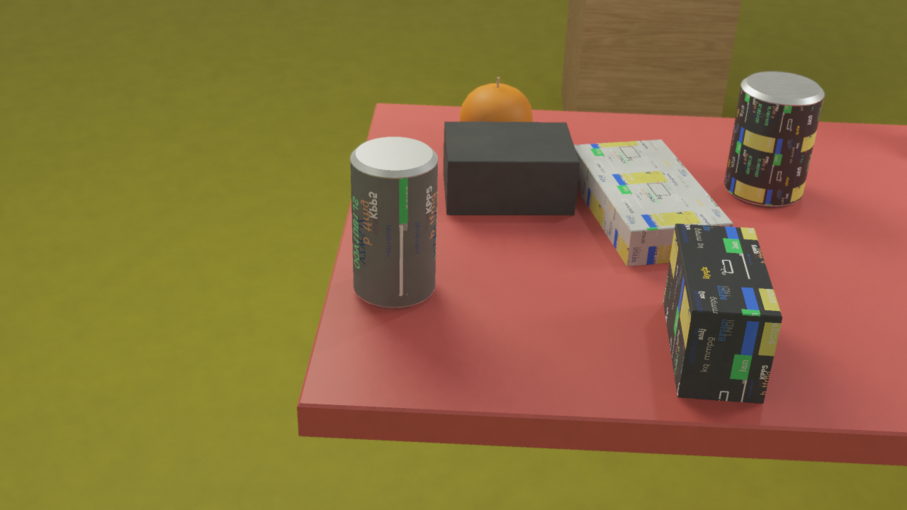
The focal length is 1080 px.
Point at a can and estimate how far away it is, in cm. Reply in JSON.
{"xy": [394, 222], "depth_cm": 80.7}
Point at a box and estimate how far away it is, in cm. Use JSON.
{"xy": [642, 197], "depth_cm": 95.0}
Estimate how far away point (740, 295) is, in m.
0.74
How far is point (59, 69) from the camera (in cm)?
317.9
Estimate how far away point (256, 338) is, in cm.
204.6
